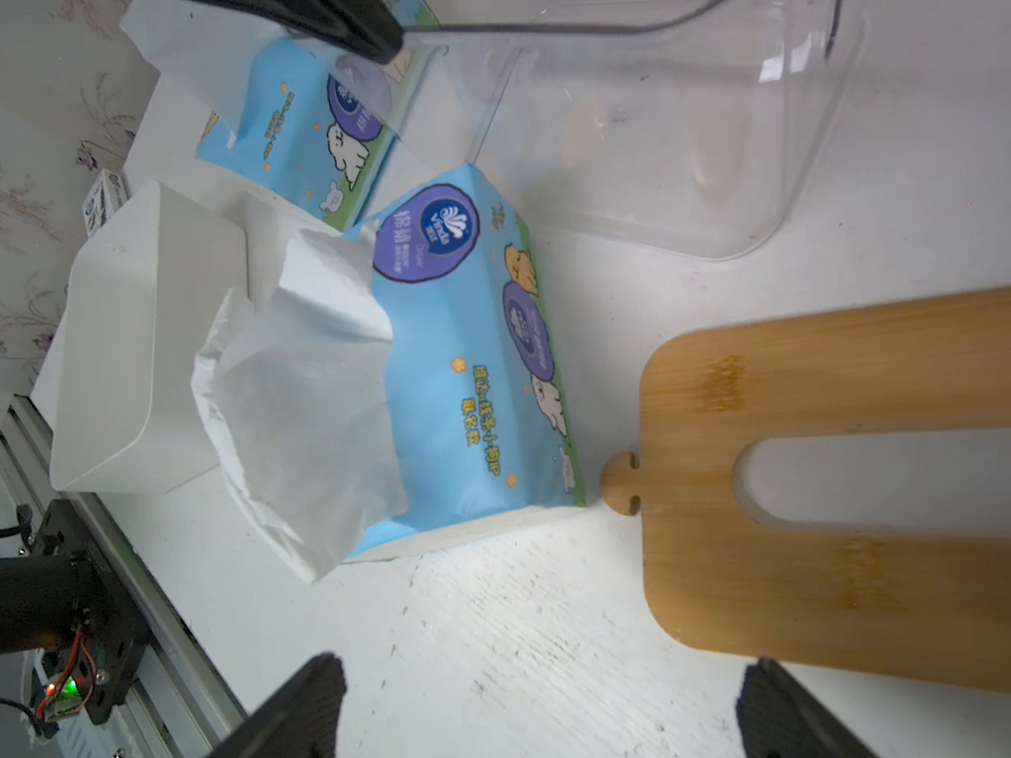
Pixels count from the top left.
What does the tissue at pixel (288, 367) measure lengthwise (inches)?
3.8 inches, roughly.
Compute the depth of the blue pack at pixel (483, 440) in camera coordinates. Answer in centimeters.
Somewhere near 15.2 centimeters.
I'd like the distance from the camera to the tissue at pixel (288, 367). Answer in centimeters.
Estimated at 15.7 centimeters.
